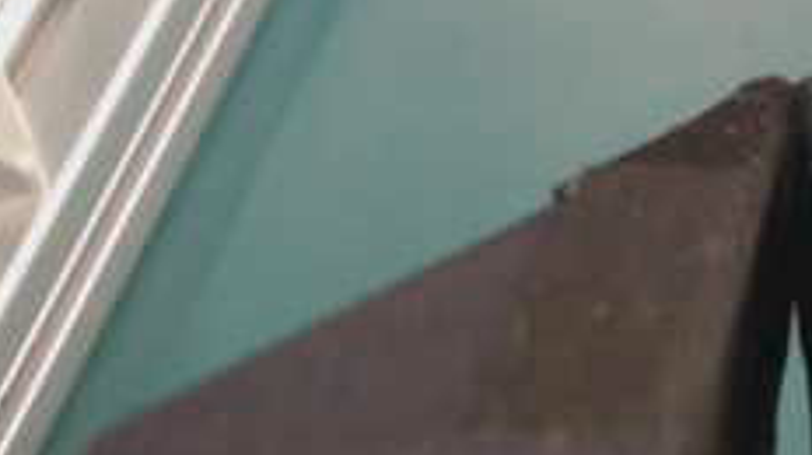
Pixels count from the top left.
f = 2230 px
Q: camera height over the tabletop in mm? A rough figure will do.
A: 248
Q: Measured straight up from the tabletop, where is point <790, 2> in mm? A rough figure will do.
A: 0
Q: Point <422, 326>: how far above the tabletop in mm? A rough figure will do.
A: 174
